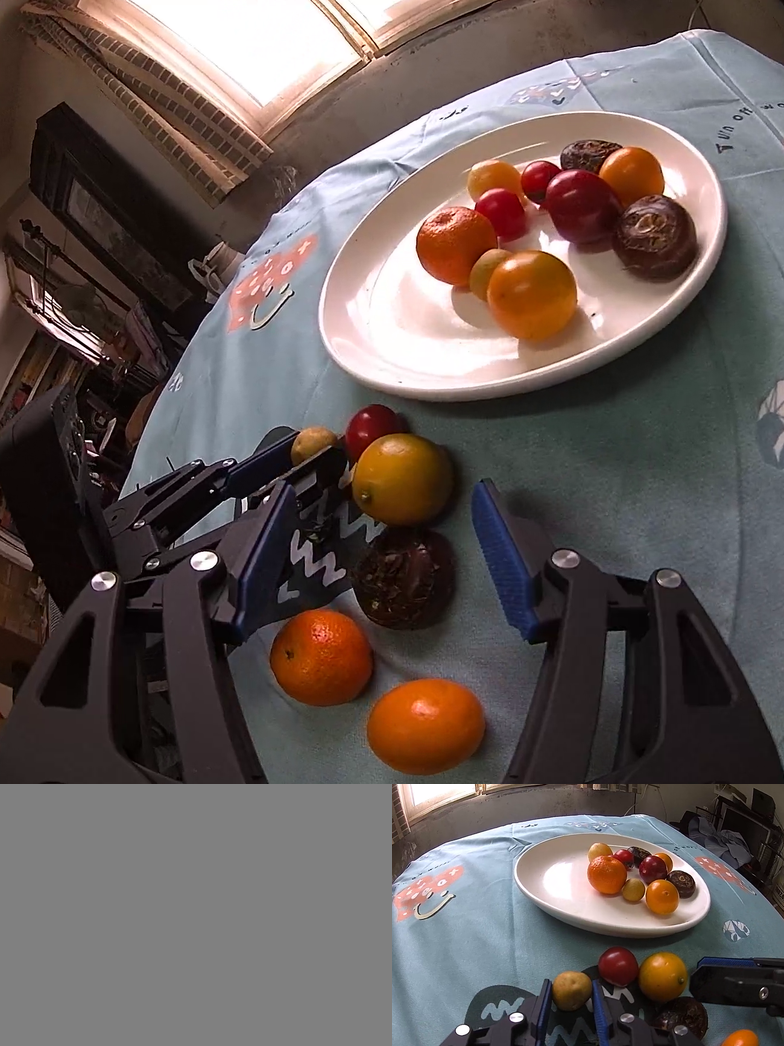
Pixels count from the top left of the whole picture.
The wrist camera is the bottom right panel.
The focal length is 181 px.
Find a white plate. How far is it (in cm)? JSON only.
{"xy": [559, 893], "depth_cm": 20.5}
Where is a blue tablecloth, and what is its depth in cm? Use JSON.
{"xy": [468, 940], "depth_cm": 16.3}
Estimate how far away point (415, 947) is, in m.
0.150
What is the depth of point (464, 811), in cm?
66.7
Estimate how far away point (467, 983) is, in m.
0.132
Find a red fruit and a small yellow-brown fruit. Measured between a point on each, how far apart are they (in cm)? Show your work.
Red fruit: at (617, 966), depth ~ 12.1 cm
Small yellow-brown fruit: at (571, 991), depth ~ 10.8 cm
Gap in the image plane ~ 3.5 cm
Depth gap = 12.1 - 10.8 = 1.3 cm
Straight-line distance = sqrt(gap in the image plane**2 + depth gap**2) = sqrt(3.5**2 + 1.3**2) = 3.7 cm
